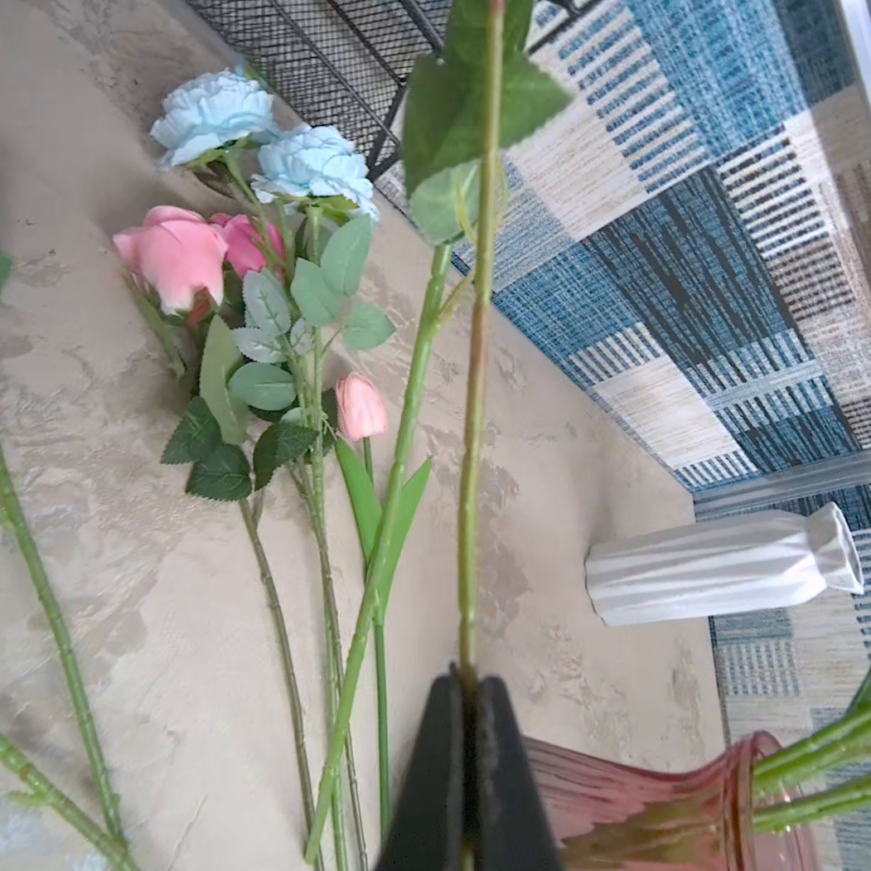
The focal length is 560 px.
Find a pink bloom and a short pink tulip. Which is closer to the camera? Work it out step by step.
Pink bloom: at (172, 249), depth: about 29.6 cm
Short pink tulip: at (360, 404), depth: about 38.1 cm
Compare the depths: 29.6 < 38.1
Closer to the camera: pink bloom
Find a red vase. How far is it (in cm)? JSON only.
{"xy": [659, 839], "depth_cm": 26.1}
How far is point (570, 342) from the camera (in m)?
0.690
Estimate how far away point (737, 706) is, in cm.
80.2
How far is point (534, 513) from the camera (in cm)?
55.6
